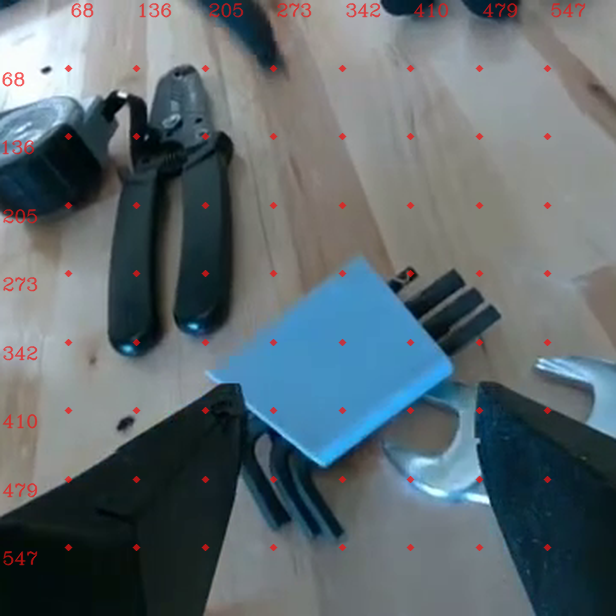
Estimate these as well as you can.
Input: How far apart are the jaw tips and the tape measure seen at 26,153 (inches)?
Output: 7.7 inches
